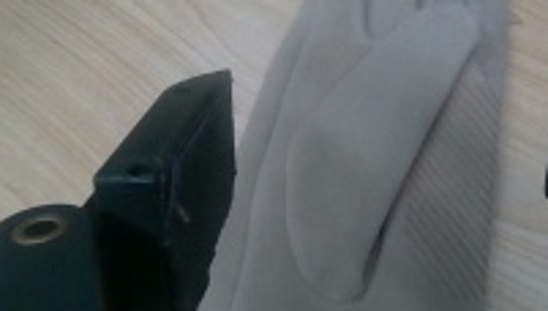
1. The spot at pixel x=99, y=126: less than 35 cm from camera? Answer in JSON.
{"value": true}
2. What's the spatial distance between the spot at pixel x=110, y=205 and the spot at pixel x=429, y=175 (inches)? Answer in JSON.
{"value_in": 5.1}
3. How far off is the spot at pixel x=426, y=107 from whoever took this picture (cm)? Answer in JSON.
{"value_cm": 18.9}
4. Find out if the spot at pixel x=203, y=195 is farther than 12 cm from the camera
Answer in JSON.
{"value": false}
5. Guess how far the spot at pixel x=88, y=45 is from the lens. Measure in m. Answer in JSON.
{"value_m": 0.237}
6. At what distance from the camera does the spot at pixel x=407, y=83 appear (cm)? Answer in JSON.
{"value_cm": 19.2}
